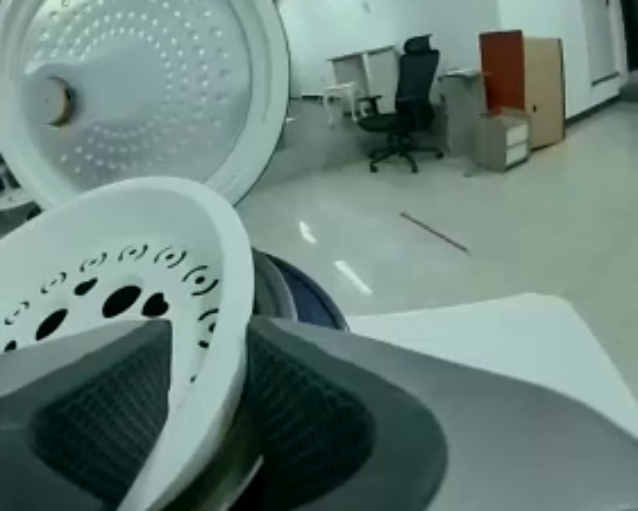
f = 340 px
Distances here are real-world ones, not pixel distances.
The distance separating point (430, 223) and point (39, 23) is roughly 2.15m.
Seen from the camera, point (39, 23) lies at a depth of 0.17m.
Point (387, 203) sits 2.44m from the camera.
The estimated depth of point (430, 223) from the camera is 2.13m.
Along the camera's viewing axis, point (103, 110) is 0.21m out.
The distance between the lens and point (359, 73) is 3.68m.
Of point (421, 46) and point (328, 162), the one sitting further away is point (328, 162).
